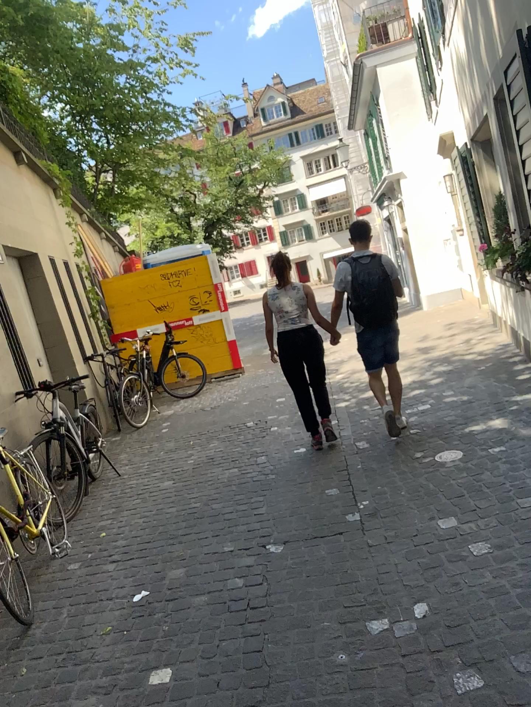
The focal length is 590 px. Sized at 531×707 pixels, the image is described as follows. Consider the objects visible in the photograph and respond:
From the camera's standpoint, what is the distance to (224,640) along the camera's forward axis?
8.30 ft

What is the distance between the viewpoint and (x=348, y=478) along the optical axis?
13.8 feet

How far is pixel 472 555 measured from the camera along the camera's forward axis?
9.05 ft

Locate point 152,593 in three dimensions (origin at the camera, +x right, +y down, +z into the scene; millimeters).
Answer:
(-593, 1259, 3080)

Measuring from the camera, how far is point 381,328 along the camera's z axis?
4688mm

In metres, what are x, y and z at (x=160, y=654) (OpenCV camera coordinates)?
(-0.45, 1.29, 2.52)

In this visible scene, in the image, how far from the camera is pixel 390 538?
3.15 m

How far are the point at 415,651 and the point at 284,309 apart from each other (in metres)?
3.02

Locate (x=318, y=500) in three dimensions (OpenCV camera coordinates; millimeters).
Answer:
(341, 982, 3922)

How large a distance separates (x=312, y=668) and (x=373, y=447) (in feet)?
8.40

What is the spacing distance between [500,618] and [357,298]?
2.71 m

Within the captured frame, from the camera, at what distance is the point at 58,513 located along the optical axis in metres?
4.52

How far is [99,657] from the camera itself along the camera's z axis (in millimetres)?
2600

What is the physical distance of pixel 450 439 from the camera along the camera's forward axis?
437 cm

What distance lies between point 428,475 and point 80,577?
2.24 metres

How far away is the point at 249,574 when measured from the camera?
3.08 metres
